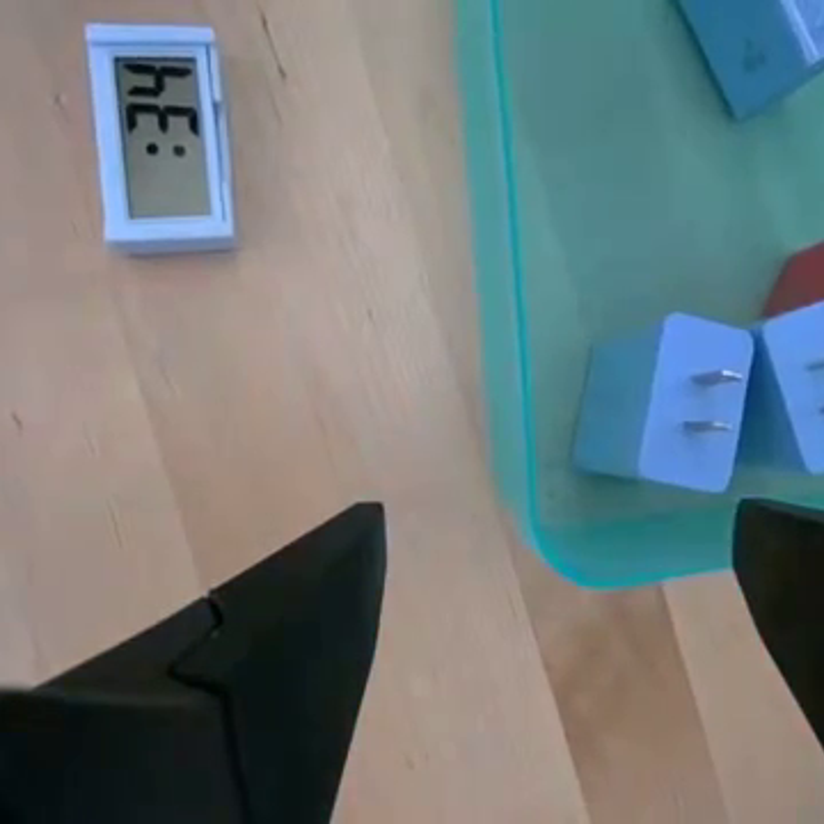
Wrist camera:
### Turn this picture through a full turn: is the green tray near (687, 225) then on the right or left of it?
right

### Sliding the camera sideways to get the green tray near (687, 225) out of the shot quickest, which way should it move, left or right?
left

